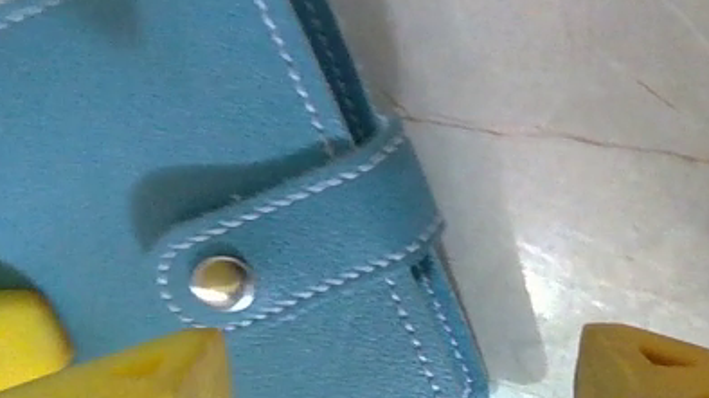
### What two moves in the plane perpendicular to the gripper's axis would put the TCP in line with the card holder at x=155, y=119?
left: 0.037 m; up: 0.022 m

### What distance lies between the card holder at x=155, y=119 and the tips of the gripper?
0.051 m

